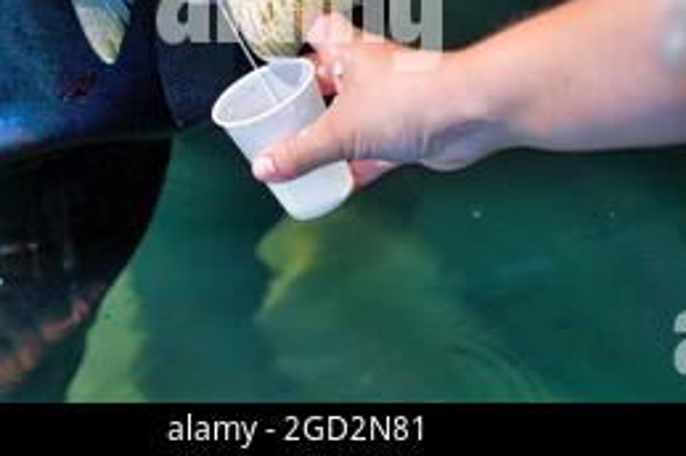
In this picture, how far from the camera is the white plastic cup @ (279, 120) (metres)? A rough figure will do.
1.17
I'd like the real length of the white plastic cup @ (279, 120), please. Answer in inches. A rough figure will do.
3
